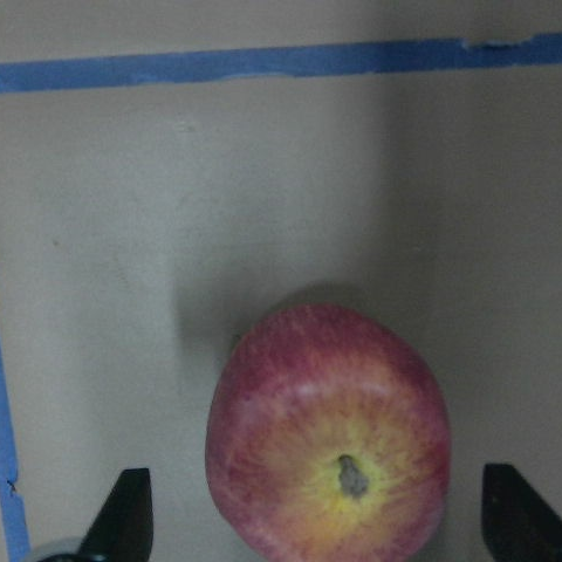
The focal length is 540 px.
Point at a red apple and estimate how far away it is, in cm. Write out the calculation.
Position in the image: (329, 436)
Edges: (207, 433), (449, 433)
Size in pixels = 449 - 207 = 242 px
Real size: about 6.8 cm
Depth = focal length * real size / size in pixels = 540 * 6.8 / 242 = 15.2 cm
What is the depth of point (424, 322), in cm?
19.6
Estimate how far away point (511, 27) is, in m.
0.175
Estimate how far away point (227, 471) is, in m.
0.149
